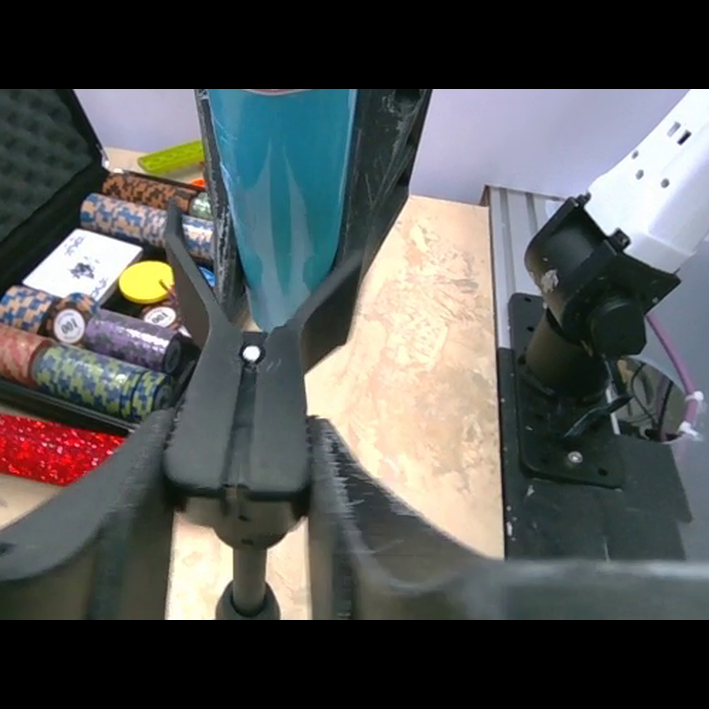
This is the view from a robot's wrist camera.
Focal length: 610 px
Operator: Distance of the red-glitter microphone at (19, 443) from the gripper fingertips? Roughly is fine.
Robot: 12in
